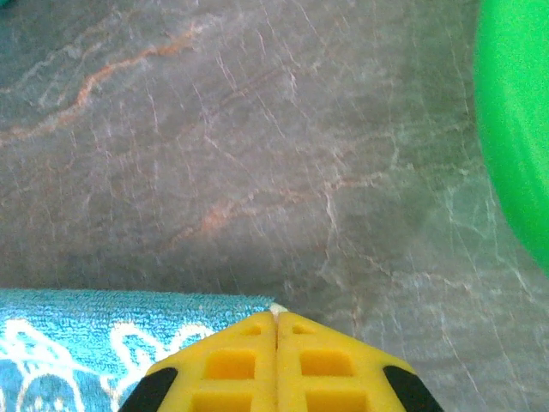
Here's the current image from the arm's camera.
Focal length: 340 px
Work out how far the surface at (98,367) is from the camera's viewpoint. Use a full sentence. The estimated depth of the surface at (98,367) from the camera is 17.2 centimetres.
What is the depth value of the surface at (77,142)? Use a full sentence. The surface at (77,142) sits 20.0 centimetres from the camera.
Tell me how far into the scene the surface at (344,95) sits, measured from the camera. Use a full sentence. The surface at (344,95) lies at roughly 16.2 centimetres from the camera.
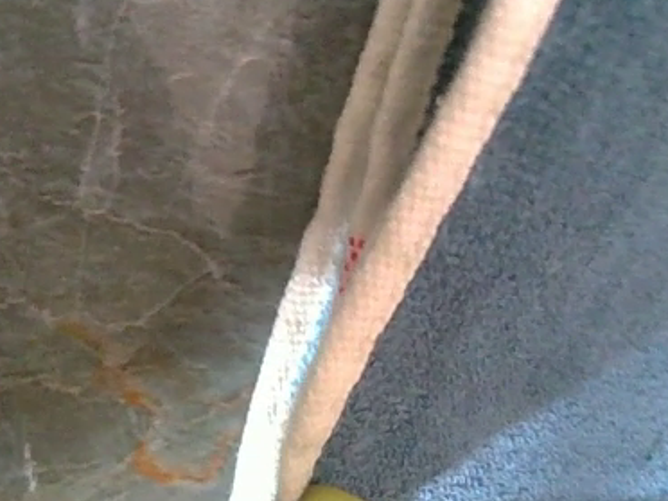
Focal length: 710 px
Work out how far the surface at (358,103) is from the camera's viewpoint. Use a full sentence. The estimated depth of the surface at (358,103) from the camera is 9.0 centimetres.
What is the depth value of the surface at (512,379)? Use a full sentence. The surface at (512,379) sits 11.1 centimetres from the camera.
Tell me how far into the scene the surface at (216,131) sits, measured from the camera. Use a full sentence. The surface at (216,131) lies at roughly 8.6 centimetres from the camera.
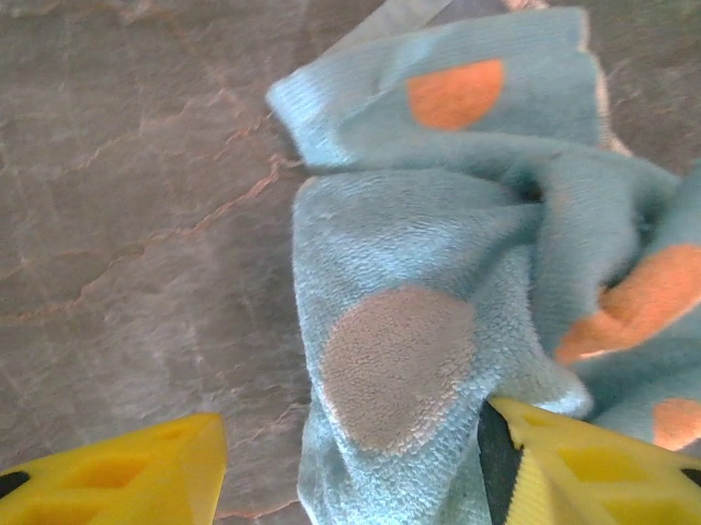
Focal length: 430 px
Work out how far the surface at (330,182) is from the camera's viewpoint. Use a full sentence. The estimated depth of the surface at (330,182) from the camera is 12.4 centimetres.
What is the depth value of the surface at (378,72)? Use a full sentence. The surface at (378,72) sits 14.4 centimetres from the camera.
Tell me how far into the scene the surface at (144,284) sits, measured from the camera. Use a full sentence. The surface at (144,284) lies at roughly 14.8 centimetres from the camera.
